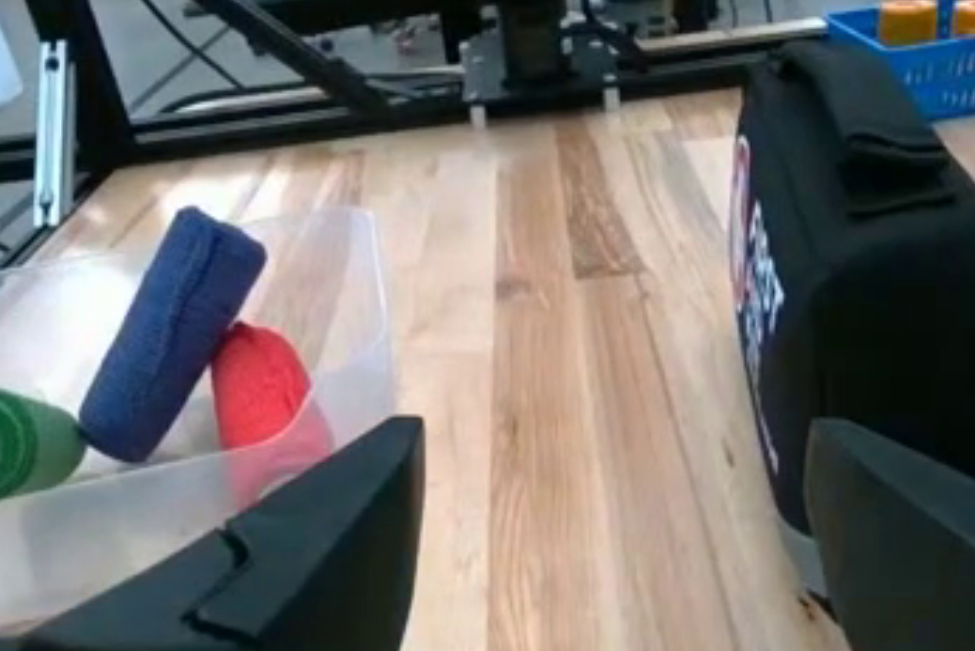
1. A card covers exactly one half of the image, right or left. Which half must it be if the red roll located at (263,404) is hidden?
left
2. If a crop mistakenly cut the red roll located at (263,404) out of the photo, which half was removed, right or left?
left
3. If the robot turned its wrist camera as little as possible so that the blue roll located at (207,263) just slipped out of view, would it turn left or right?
right
